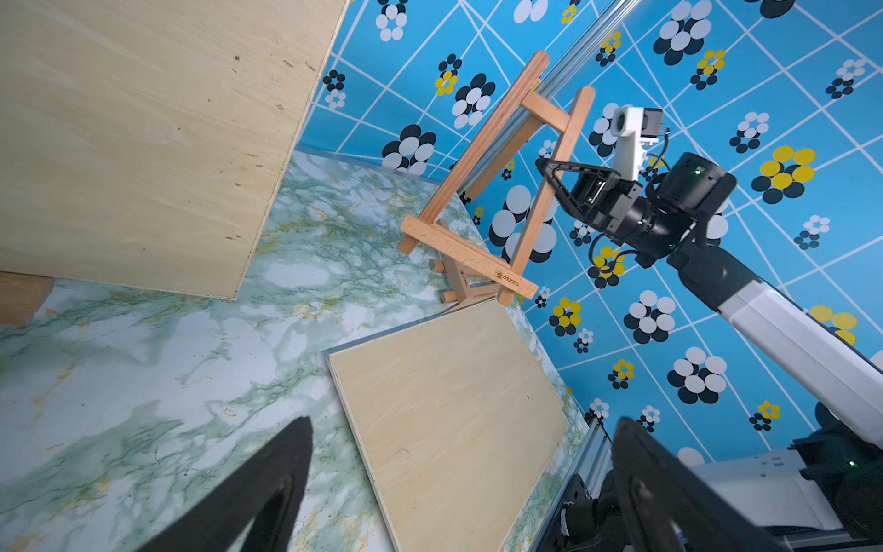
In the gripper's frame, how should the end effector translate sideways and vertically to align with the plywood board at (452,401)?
0.006 m left, 0.329 m down.
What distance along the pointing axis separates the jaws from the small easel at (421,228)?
Roughly 0.322 m.
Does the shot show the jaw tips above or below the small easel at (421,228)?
Below.
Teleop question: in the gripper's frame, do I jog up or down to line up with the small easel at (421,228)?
Down.
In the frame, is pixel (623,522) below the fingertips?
Yes.
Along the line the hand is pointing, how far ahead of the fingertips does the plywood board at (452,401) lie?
Roughly 0.287 m.
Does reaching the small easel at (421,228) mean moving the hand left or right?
Left.
